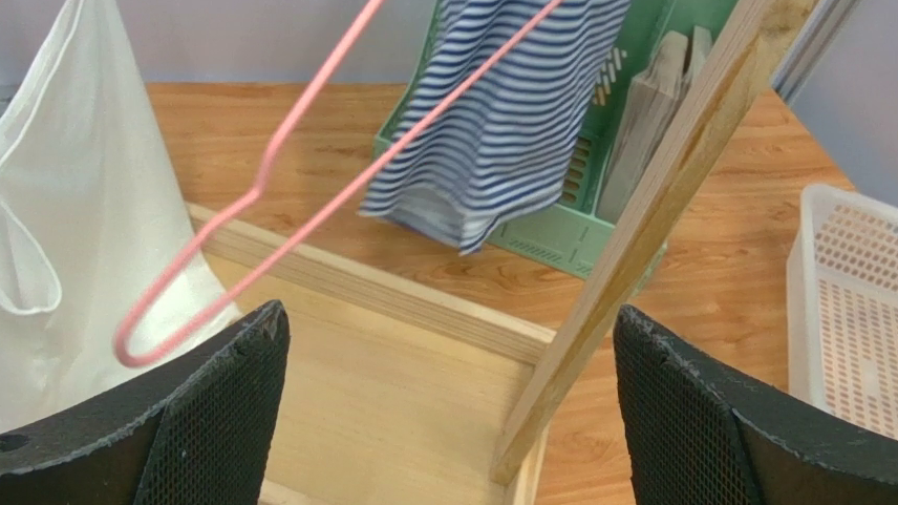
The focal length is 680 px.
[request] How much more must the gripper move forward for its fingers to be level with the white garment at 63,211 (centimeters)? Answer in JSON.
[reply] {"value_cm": 20.1}
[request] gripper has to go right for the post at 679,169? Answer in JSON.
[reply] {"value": true}
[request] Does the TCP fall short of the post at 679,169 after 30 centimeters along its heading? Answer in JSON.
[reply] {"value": false}
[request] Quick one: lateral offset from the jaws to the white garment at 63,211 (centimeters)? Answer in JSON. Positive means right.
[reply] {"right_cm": -24.9}
